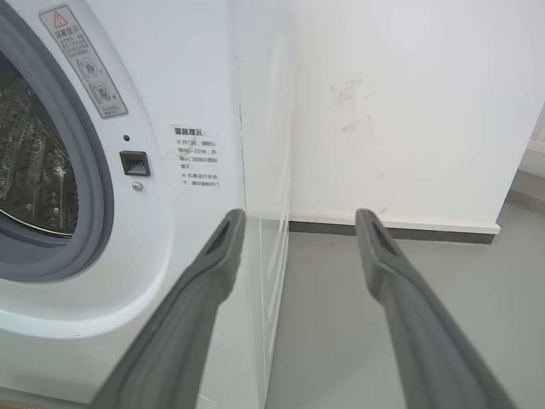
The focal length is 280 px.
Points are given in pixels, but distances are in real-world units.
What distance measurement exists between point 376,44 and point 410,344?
783 mm

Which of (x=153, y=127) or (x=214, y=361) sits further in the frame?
(x=214, y=361)

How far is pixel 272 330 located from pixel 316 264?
12.63 inches

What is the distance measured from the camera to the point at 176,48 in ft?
0.604

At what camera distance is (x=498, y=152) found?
73.8 centimetres

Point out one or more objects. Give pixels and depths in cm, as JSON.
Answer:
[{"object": "white wall", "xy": [416, 114], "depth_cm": 73.2}]

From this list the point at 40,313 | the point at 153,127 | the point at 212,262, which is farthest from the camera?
the point at 40,313

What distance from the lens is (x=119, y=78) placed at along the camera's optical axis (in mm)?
218

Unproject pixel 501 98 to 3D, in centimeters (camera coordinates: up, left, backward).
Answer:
(28.0, -60.1, -67.3)

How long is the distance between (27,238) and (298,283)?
1.907 feet

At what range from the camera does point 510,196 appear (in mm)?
1107

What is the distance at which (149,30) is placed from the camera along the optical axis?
0.595 ft

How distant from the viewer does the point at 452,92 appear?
690 mm

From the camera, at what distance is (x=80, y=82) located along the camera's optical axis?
8.89 inches

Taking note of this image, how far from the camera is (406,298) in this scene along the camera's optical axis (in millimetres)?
71

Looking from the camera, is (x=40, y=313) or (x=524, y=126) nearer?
(x=40, y=313)

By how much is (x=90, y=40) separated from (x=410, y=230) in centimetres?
93.1

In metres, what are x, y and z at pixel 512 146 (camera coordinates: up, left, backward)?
(0.164, -0.679, -0.724)
